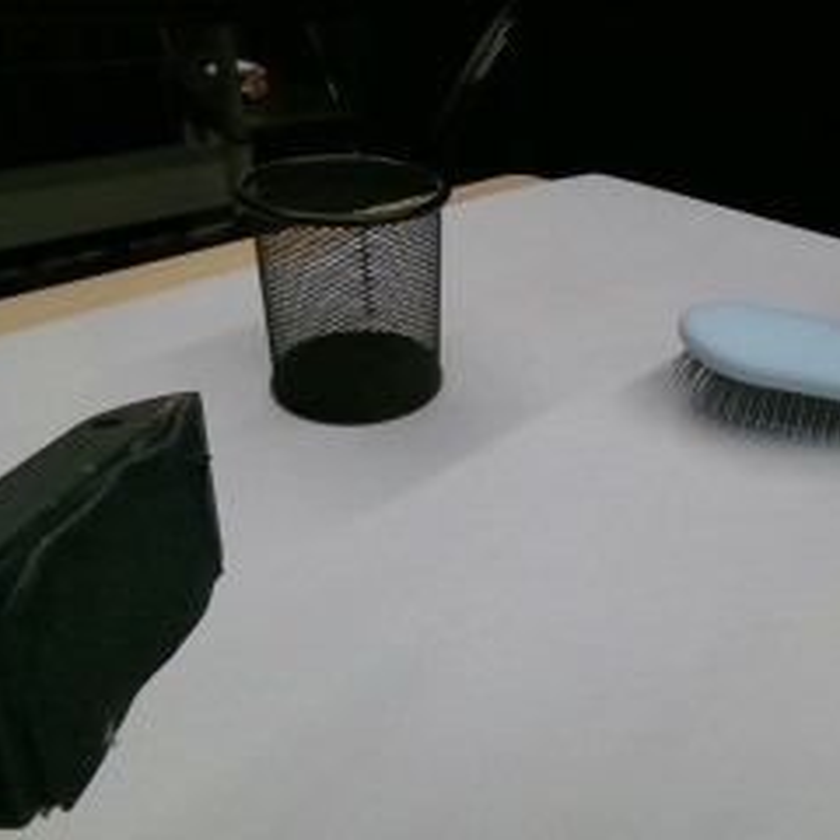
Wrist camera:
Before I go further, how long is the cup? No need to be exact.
13 centimeters
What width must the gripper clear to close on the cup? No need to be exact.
7 centimeters
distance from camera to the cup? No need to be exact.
31 centimeters
